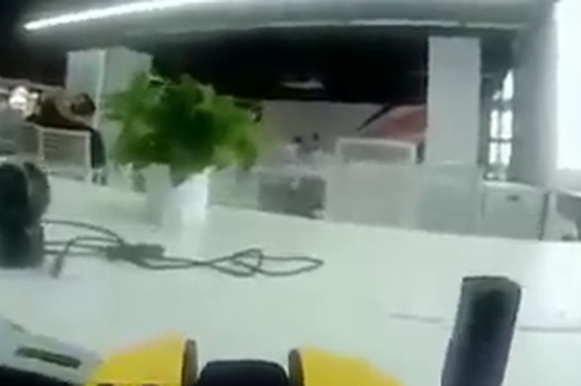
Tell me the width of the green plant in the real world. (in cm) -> Close to 21.8 cm.
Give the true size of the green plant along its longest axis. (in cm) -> I'd guess 31.5 cm.
